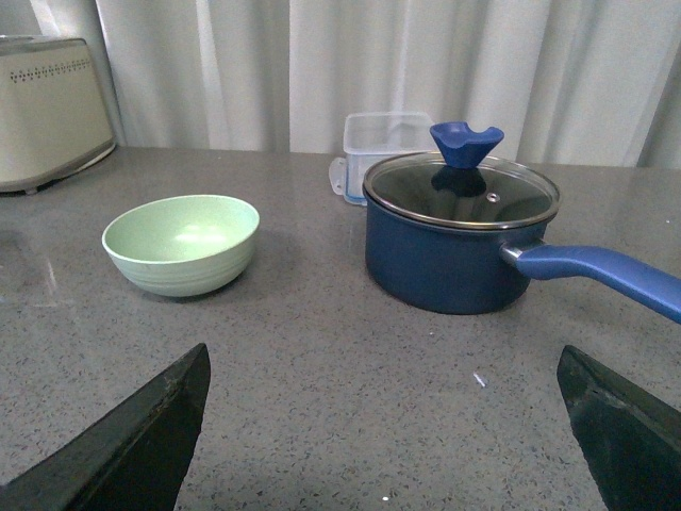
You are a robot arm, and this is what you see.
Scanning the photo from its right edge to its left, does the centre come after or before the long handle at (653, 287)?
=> after
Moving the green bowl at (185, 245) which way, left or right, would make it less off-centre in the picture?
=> right
